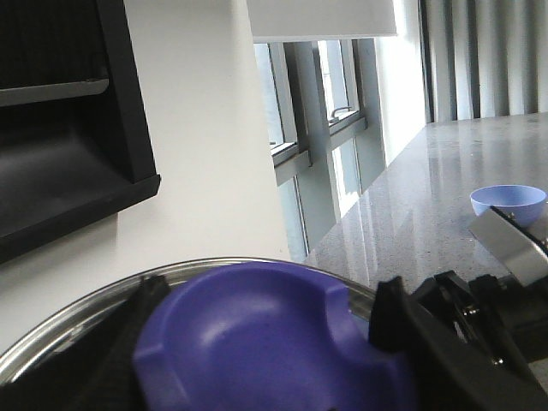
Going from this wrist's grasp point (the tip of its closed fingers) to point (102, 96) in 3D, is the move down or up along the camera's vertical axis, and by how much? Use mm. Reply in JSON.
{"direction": "up", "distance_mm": 123}

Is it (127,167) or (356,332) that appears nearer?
(356,332)

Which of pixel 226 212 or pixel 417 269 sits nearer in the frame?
pixel 226 212

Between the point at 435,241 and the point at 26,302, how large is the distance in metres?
0.796

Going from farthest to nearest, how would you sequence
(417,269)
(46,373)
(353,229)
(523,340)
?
(353,229) > (417,269) > (523,340) > (46,373)

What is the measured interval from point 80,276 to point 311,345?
1.340 feet

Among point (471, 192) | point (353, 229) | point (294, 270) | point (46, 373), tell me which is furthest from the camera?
point (471, 192)

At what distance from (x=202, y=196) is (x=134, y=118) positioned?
221mm

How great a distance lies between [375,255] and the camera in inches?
35.96

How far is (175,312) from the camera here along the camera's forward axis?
0.331ft

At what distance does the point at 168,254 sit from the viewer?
56.8 cm

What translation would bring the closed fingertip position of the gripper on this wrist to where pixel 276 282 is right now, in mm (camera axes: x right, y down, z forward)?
(1, -6, 3)

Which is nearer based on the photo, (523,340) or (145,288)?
(145,288)

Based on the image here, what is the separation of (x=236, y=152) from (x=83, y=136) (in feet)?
1.022

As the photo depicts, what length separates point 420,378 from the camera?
3.30 inches

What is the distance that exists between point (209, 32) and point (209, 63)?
0.155 feet

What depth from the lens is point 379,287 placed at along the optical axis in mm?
108

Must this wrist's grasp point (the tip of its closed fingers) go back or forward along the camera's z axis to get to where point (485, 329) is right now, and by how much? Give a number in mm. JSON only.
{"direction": "forward", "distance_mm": 195}

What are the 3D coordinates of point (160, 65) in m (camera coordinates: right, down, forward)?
(-0.148, -0.160, 0.551)

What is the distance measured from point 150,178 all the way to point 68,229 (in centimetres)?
10.4

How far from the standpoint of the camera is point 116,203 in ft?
1.377

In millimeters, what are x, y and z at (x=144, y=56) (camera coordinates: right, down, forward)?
(-161, -163, 526)

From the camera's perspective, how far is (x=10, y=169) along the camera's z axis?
36.2 cm

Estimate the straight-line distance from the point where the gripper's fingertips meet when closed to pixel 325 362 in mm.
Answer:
21

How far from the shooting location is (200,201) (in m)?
0.629

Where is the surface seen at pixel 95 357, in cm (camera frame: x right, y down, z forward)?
(-3.0, 2.9, 7.3)

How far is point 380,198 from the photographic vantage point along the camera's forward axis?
4.207 ft
